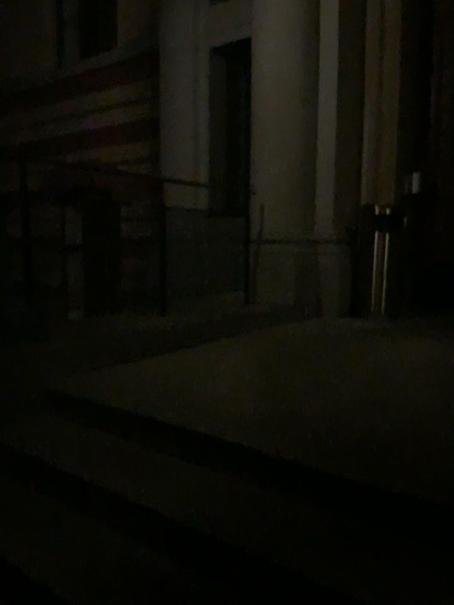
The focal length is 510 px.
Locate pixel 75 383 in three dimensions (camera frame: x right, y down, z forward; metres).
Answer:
(-0.75, 0.43, 2.55)

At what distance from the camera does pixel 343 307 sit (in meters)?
4.67

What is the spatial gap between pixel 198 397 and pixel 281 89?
3347mm

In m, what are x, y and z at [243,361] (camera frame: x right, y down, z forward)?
(0.10, 0.38, 2.98)

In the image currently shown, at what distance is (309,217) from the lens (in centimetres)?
487

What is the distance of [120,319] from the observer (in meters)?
3.24

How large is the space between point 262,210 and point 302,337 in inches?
60.9

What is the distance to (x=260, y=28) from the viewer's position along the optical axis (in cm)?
453

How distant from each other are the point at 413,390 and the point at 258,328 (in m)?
1.61

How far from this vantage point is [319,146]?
15.6 ft

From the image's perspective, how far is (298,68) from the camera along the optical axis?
4.66 meters

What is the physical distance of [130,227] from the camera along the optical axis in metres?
3.51

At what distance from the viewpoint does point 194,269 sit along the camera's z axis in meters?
4.11

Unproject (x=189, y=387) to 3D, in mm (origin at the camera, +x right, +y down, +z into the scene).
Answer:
(-178, 442, 2459)

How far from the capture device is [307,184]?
15.9 feet
